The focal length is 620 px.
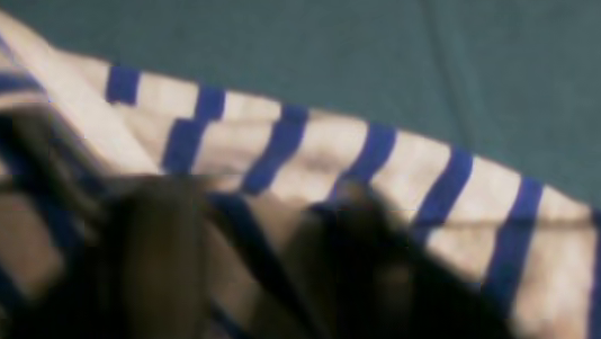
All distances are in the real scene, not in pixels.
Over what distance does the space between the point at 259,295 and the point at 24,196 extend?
4.7cm

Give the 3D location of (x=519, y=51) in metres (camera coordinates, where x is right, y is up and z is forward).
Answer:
(0.046, 0.024, 0.139)

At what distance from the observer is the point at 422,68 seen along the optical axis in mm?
138

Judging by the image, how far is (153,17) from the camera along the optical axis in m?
0.133

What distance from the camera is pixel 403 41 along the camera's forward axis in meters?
0.137

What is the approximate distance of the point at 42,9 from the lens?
0.132 m

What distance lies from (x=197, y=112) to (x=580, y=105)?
3.27 inches

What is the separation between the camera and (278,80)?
0.445 ft

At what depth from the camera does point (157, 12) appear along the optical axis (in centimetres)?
13.3

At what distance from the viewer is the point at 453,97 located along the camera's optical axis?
0.455 feet

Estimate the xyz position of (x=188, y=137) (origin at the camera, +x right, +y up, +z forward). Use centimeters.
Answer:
(-2.3, 0.6, 12.8)

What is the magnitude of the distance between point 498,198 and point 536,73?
30 mm

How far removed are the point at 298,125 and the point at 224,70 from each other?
0.020 m

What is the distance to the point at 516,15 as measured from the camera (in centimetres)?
13.9

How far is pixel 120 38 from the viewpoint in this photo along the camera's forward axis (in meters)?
0.133

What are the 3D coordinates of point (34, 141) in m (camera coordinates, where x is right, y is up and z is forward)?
(-0.047, 0.005, 0.109)
